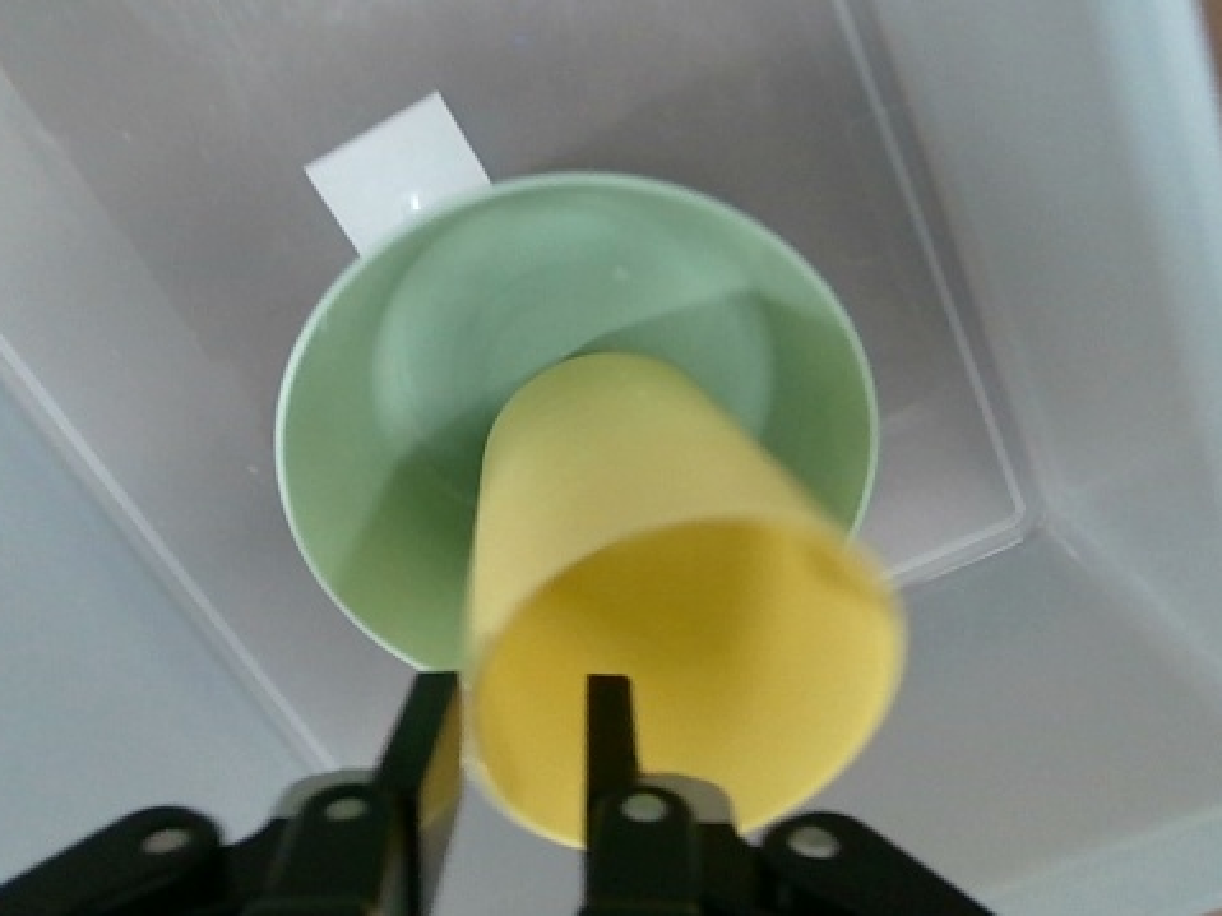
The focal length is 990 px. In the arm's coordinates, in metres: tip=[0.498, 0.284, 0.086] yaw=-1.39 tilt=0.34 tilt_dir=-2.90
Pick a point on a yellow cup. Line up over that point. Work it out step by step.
Yellow cup: pixel (654, 552)
Spot straight below the gripper: (522, 732)
Gap right in the image ≈ 0.027 m
Gap up in the image ≈ -0.005 m (measured parallel to the ground, though from here the point appears above the landing spot)
Image right, in the arm's axes = (cos(yaw), sin(yaw)) = (cos(-1.39), sin(-1.39)) = (0.180, -0.984)
Image up, in the arm's axes = (-sin(yaw), cos(yaw)) = (0.984, 0.180)
Move = gap right × image right + gap up × image up = 0.027 × (0.180, -0.984) + (-0.005) × (0.984, 0.180) = (0.000, -0.027) m
Goal = tip + move = (0.498, 0.284) + (0.000, -0.027) = (0.498, 0.257) m
Distance to move = √(0.000² + (-0.027)²) = 0.027 m
Lined up before moving (within 0.02 m)? 0.027 ≥ 0.02, so no
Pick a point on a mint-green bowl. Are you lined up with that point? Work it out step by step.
Mint-green bowl: pixel (534, 271)
Spot straight below the gripper: (522, 732)
Gap right in the image ≈ 0.002 m
Gap up in the image ≈ 0.049 m
Image right, in the arm's axes = (cos(yaw), sin(yaw)) = (cos(-1.39), sin(-1.39)) = (0.180, -0.984)
Image up, in the arm's axes = (-sin(yaw), cos(yaw)) = (0.984, 0.180)
Move = gap right × image right + gap up × image up = 0.002 × (0.180, -0.984) + 0.049 × (0.984, 0.180) = (0.049, 0.007) m
Goal = tip + move = (0.498, 0.284) + (0.049, 0.007) = (0.547, 0.291) m
Distance to move = √(0.049² + 0.007²) = 0.049 m
Lined up (within 0.02 m)? 0.049 ≥ 0.02, so no
